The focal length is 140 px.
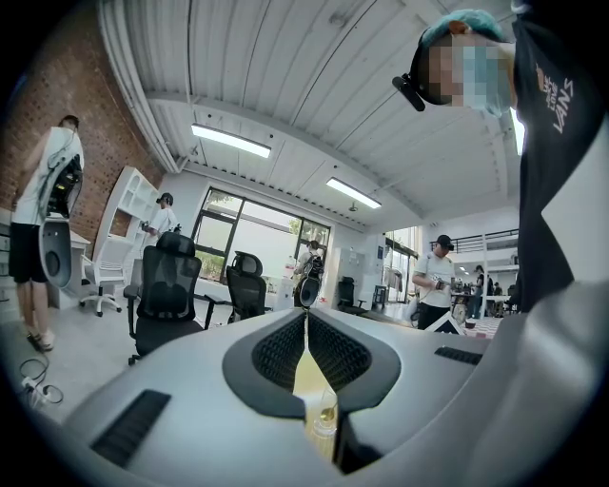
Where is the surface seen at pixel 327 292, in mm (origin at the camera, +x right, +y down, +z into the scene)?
(615, 1365, 3736)

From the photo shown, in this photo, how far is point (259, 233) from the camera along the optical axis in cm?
372.1

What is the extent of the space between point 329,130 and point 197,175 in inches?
132.43

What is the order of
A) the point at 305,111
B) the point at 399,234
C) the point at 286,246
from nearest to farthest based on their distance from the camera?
the point at 305,111 < the point at 286,246 < the point at 399,234

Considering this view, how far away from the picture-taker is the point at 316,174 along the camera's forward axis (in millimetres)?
2807

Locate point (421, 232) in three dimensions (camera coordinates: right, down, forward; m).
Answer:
(4.579, -0.380, 4.770)

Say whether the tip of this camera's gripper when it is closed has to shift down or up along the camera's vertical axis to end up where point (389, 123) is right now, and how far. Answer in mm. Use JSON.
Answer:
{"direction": "up", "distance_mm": 1608}

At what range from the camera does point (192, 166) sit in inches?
111.42

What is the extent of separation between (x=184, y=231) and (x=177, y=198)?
2.820ft

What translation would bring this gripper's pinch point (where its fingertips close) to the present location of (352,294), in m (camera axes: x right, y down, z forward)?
(1.232, 1.315, 3.419)

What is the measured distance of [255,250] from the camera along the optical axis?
11.901 ft

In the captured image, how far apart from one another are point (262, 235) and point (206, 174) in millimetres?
2144

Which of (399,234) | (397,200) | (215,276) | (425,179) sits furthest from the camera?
(399,234)

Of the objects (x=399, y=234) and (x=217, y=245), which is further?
(x=399, y=234)

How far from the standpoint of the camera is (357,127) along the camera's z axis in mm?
1608

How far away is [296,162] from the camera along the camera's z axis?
2.541 m

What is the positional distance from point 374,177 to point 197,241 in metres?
4.207

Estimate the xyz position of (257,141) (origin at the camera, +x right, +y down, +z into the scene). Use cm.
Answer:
(-82.6, -175.6, 212.7)

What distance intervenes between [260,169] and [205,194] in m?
1.613

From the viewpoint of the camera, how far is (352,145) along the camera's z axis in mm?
1915

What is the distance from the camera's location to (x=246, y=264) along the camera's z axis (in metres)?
1.084

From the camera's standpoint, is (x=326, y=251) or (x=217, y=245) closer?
(x=217, y=245)

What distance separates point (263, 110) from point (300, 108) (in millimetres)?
530

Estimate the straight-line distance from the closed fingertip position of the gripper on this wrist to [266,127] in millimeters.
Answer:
2293

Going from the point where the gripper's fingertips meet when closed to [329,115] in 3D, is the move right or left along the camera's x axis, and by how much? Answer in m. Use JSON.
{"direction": "right", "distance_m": 0.316}

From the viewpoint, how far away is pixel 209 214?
3.288 metres
